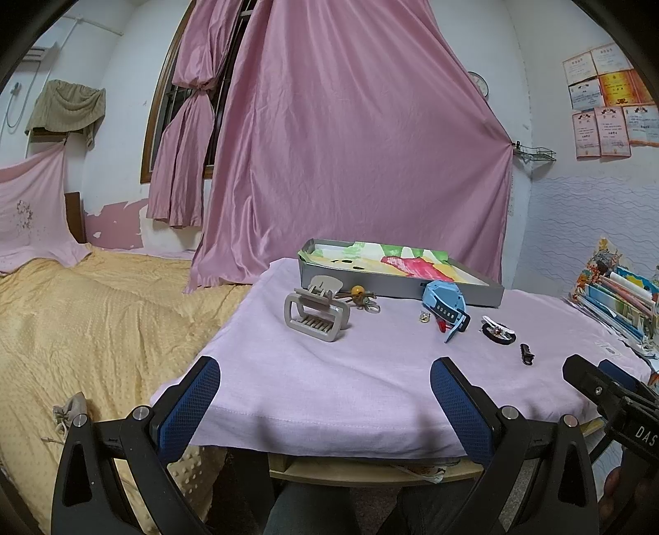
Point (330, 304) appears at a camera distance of 0.239 m.
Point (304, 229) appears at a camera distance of 1.134 m.
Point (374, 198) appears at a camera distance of 1.136 m.
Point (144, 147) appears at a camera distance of 1.238 m.
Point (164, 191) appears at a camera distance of 1.284 m.
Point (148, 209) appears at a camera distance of 1.321 m.
